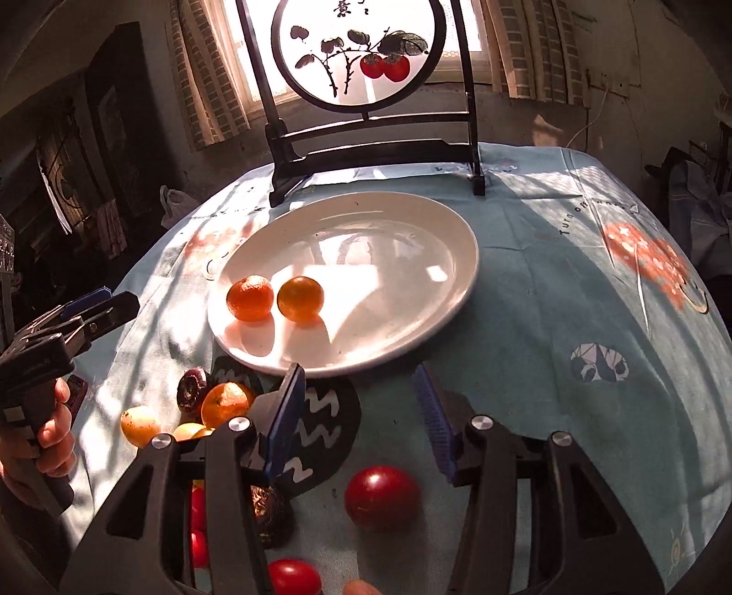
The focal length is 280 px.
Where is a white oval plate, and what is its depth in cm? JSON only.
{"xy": [392, 261], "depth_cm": 27.1}
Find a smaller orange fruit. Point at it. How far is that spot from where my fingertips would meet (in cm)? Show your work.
Where the fingertips would meet: pixel (364, 376), depth ≈ 12.9 cm
Smaller orange fruit: pixel (250, 298), depth ≈ 22.6 cm
Ahead = object depth − fingertip depth = 22.6 − 12.9 = 9.7 cm
Right of the fingertips ≈ -9.6 cm
Down from the fingertips ≈ -3.6 cm
Straight-line distance = √(ahead² + right² + down²) = √(9.7² + (-9.6)² + (-3.6)²) = 14.1 cm
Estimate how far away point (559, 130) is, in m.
0.700
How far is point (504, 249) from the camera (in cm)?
25.8
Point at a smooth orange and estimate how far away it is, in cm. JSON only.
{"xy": [229, 399], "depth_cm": 15.9}
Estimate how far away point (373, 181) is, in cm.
44.8
